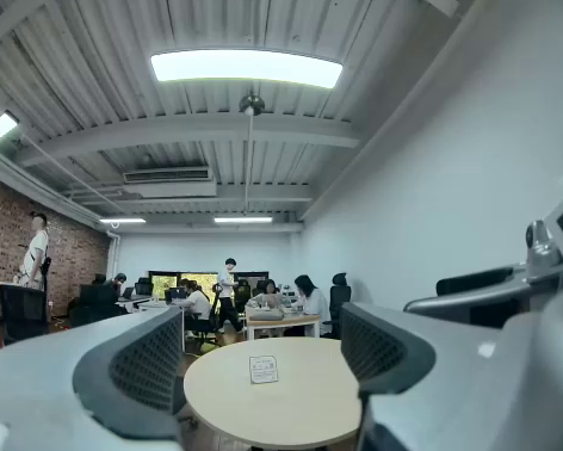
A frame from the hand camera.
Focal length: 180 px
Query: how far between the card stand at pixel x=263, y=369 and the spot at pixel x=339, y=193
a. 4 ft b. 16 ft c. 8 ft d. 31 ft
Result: c
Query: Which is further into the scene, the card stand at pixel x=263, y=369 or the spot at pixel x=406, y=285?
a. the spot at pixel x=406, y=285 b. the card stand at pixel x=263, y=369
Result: a
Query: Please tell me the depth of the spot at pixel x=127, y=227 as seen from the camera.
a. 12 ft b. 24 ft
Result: a
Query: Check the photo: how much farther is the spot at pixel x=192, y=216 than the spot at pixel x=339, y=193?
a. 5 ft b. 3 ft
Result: a
